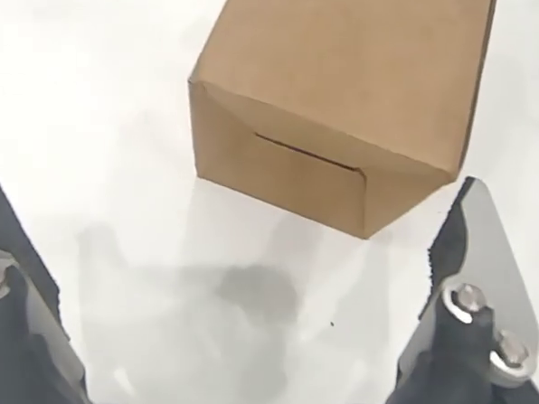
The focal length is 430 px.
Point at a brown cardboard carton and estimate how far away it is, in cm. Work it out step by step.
Position in the image: (334, 79)
Opposite edges: (216, 22), (475, 103)
Apparent size = sqrt((475 - 216)**2 + (103 - 22)**2) = 271 px
Actual size ~ 7.9 cm
Distance = focal length * actual size / apparent size = 430 * 7.9 / 271 = 12.5 cm
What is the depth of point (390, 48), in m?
0.128
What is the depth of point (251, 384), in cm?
16.4
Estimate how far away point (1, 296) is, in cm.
7.2
